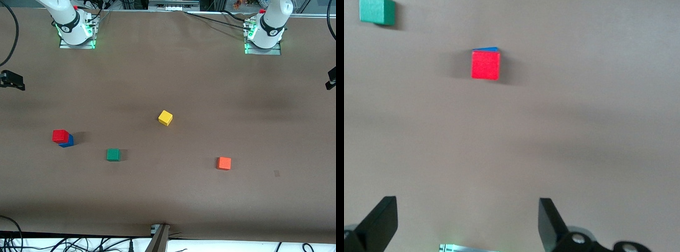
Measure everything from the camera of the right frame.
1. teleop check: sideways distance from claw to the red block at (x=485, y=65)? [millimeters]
12mm to the right
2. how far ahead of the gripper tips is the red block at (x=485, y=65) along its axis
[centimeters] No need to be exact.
29cm
